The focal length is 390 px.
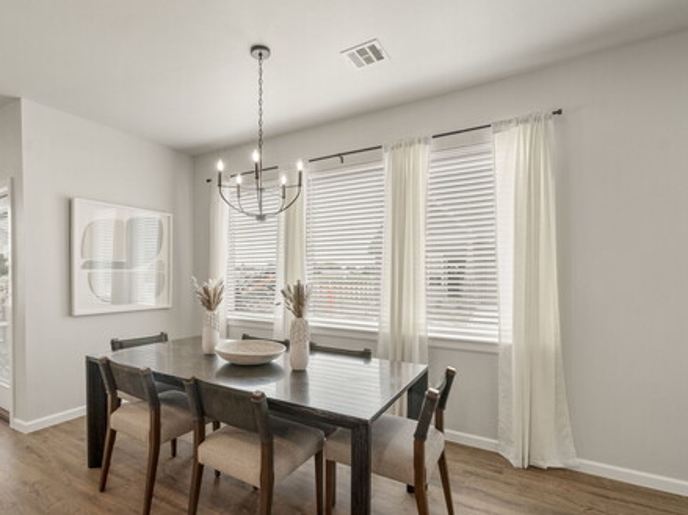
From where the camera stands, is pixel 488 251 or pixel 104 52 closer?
pixel 104 52

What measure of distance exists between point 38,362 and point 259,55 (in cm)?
313

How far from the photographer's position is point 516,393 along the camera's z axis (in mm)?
2913

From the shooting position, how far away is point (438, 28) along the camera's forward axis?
8.36ft

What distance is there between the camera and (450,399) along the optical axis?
3.26 meters

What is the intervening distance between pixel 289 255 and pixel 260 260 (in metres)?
0.51

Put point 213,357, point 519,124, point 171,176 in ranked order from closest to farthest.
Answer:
point 213,357 < point 519,124 < point 171,176

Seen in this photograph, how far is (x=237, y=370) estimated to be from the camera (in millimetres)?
2242

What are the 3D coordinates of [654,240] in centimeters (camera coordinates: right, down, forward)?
(193, -9, 276)

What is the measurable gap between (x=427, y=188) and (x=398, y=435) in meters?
2.04

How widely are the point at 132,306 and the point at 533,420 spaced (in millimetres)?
3816

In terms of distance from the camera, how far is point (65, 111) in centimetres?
335

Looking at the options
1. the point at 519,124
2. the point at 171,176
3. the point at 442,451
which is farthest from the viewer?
the point at 171,176

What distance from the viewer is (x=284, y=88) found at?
3.15m

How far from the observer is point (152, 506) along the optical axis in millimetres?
2084

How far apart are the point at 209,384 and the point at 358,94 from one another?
2.63m

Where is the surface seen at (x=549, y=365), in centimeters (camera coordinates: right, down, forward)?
(139, 77, 285)

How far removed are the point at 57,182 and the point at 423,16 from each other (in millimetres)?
3262

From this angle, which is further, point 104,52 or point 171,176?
point 171,176

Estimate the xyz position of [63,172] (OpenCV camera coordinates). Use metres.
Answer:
(-2.62, -0.78, 3.31)

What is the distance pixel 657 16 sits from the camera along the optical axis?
102 inches

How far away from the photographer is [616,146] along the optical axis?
9.45 feet

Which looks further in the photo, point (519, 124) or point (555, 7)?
point (519, 124)
